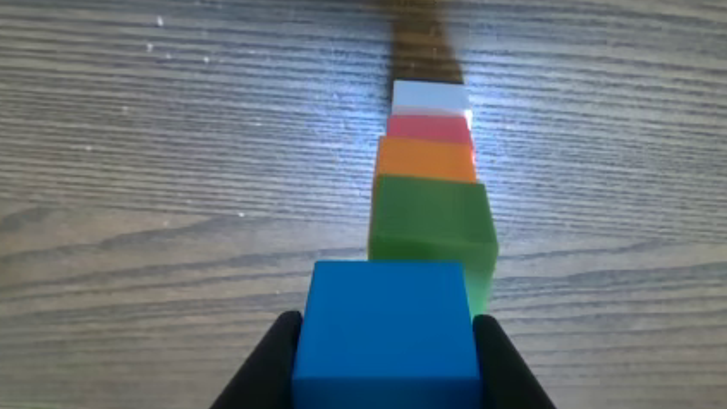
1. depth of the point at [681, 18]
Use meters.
Approximately 0.183 meters.
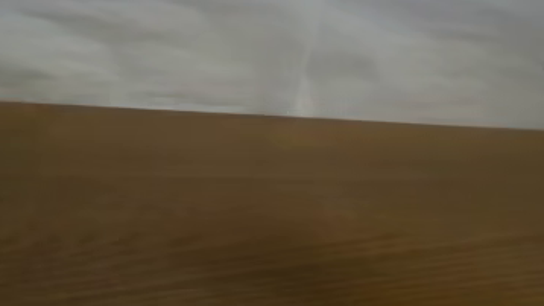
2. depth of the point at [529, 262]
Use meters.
Approximately 0.482 meters.
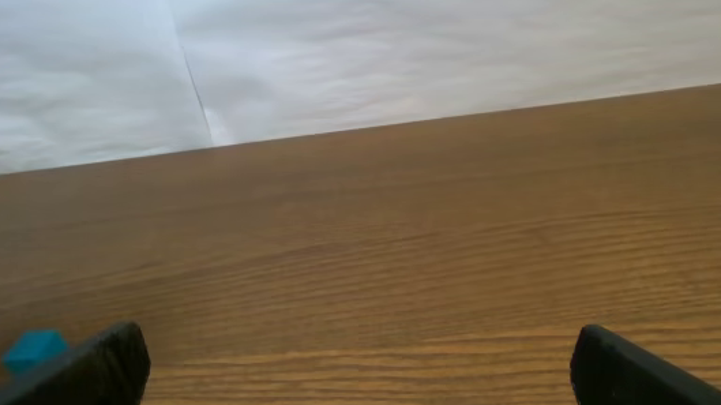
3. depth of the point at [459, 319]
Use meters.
Approximately 0.321 meters.
